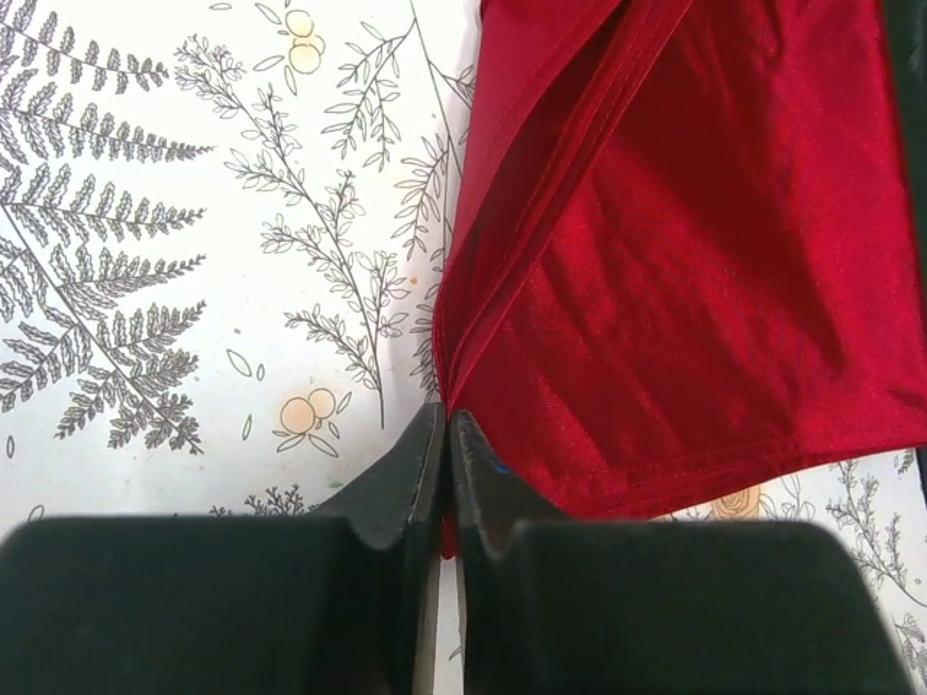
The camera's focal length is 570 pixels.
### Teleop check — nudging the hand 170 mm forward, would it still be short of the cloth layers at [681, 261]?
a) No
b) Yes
a

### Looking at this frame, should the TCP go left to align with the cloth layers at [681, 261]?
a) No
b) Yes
a

